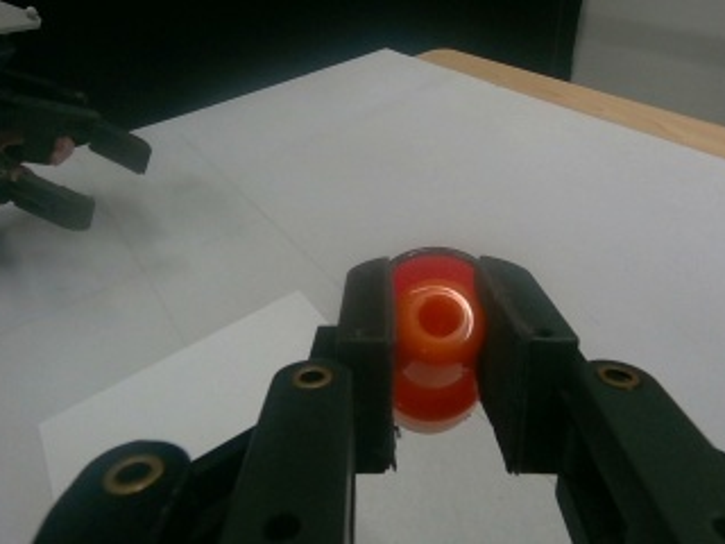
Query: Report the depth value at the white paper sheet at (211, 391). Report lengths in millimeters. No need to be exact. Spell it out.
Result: Two hundred fifty millimetres
